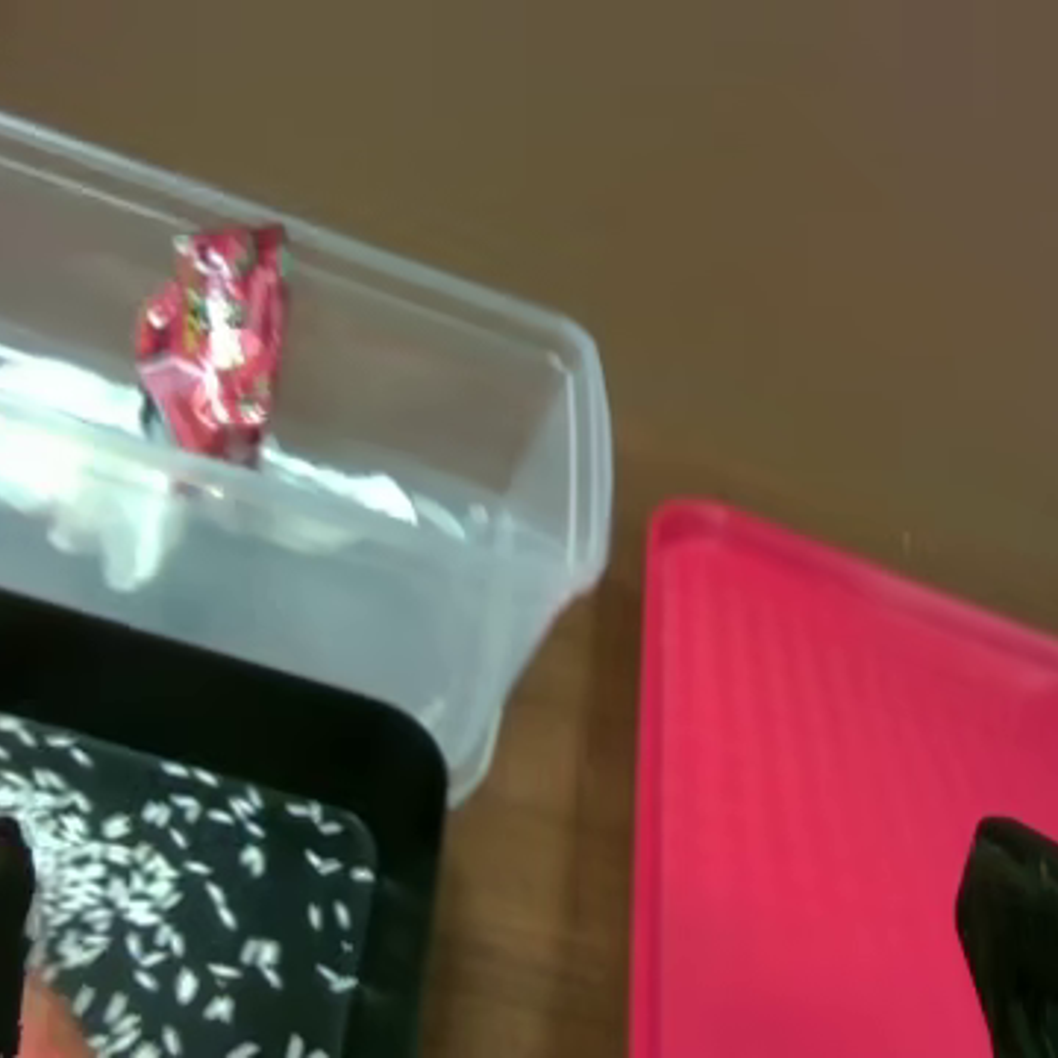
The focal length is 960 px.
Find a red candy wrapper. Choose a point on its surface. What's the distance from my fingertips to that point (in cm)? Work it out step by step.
Where the fingertips would meet: pixel (497, 868), depth ≈ 9.5 cm
Red candy wrapper: pixel (207, 339), depth ≈ 37.2 cm
Ahead = object depth - fingertip depth = 37.2 - 9.5 = 27.7 cm
Right of the fingertips ≈ -11.6 cm
Down from the fingertips ≈ -10.8 cm
Straight-line distance = sqrt(ahead^2 + right^2 + down^2) = sqrt(27.7^2 + (-11.6)^2 + (-10.8)^2) = 31.9 cm
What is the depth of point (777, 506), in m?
0.57
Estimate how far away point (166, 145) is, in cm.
53.3
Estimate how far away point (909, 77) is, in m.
0.48
